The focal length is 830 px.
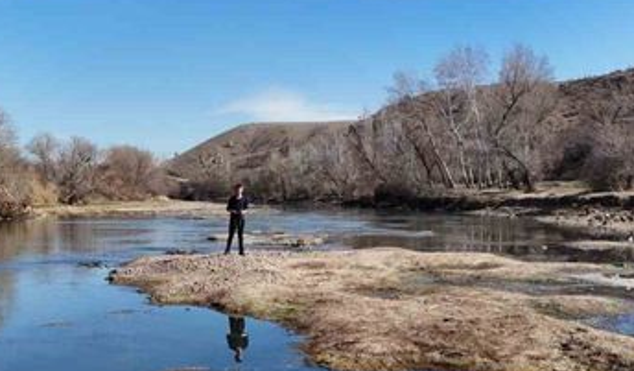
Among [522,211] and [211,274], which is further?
[522,211]

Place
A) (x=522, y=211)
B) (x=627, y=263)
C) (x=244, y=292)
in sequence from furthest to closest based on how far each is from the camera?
(x=522, y=211), (x=627, y=263), (x=244, y=292)

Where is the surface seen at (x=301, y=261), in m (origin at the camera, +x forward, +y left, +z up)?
(27.30, 0.53, -2.50)

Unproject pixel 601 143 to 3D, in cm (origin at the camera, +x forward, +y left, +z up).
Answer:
(7219, -2420, 359)

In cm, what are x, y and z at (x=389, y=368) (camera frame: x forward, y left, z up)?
(1366, -119, -301)

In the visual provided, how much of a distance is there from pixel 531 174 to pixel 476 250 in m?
44.0

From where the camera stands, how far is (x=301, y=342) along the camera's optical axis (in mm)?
15577

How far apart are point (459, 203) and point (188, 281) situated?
189 ft

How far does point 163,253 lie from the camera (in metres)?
34.5

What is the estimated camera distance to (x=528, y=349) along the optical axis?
14.3m

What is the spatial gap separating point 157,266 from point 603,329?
46.9 ft

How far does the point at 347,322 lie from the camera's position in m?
16.7

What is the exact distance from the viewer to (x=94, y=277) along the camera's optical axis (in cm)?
2583

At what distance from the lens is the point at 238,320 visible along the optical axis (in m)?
17.8

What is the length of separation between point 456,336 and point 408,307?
9.12 feet

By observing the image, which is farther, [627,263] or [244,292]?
[627,263]

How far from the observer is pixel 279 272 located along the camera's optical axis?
78.1ft

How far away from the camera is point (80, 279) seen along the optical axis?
1000 inches

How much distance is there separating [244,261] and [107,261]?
319 inches

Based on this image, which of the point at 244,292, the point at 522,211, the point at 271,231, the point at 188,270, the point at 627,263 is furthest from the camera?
the point at 522,211

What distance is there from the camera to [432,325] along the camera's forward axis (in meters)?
16.1

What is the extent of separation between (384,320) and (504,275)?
9694mm

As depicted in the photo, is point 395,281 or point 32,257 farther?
point 32,257
